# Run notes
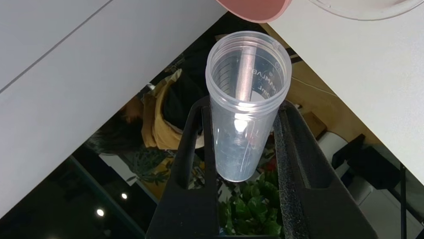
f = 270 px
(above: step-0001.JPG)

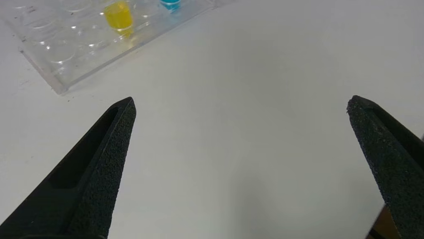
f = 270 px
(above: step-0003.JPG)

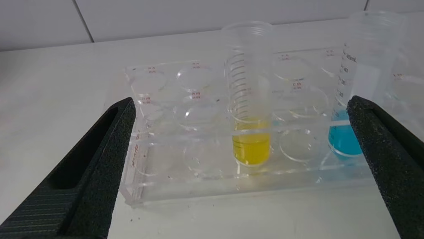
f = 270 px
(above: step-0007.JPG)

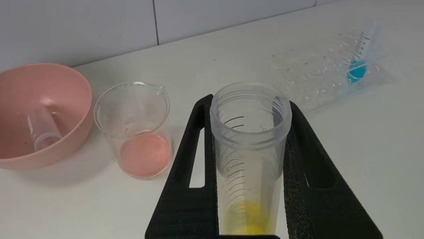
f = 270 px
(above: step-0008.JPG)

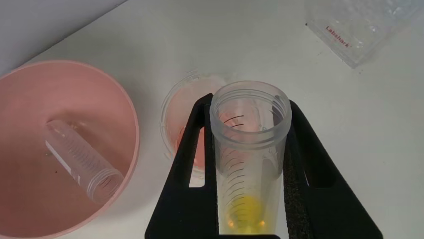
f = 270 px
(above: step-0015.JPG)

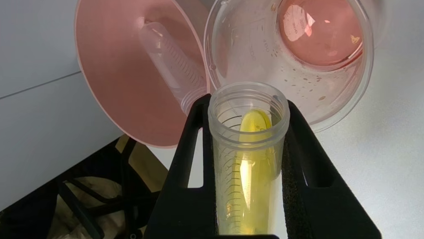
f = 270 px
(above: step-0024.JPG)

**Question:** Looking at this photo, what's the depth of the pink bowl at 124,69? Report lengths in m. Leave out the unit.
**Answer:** 0.29

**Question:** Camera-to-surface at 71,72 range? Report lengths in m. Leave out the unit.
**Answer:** 0.42

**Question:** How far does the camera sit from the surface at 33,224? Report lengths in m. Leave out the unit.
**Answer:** 0.75

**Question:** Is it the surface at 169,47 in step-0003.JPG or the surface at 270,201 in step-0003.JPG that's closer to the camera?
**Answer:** surface at 270,201 in step-0003.JPG

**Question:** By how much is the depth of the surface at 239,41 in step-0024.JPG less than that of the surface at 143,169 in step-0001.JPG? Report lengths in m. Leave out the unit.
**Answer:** 2.94

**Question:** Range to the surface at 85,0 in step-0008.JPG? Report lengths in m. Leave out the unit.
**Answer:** 0.40

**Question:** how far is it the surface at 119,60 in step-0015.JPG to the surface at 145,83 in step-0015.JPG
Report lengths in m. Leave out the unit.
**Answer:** 0.05

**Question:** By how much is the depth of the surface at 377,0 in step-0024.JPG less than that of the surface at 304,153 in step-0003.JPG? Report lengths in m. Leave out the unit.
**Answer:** 0.11

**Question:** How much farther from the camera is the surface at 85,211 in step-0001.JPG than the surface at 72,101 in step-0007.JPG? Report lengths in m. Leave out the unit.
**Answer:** 2.80

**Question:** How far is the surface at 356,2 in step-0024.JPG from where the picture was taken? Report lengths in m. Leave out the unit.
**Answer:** 0.18

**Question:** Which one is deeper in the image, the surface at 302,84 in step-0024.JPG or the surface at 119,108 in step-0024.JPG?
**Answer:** surface at 119,108 in step-0024.JPG

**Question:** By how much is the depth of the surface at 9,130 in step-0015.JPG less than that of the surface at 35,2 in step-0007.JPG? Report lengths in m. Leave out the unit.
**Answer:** 0.09

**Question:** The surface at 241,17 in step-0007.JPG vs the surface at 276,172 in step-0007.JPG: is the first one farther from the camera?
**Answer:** yes

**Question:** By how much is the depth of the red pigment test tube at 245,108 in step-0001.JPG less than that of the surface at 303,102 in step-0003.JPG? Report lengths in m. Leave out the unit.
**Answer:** 0.22

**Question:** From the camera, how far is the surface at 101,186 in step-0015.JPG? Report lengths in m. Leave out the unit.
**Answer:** 0.22

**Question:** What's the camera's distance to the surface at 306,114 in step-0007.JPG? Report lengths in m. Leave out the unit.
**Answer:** 0.27

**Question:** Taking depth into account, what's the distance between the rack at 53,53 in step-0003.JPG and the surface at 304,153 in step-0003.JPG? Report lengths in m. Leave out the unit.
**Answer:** 0.31

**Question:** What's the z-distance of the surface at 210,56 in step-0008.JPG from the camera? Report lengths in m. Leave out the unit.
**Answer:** 0.51

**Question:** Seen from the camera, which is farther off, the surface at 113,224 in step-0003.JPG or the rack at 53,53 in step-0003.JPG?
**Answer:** rack at 53,53 in step-0003.JPG

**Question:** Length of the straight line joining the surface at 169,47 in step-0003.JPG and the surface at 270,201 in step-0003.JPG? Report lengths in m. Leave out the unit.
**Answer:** 0.23

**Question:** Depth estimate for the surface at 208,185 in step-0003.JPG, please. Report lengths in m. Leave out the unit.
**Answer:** 0.26

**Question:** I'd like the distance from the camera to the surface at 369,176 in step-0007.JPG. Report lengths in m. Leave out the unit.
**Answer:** 0.22

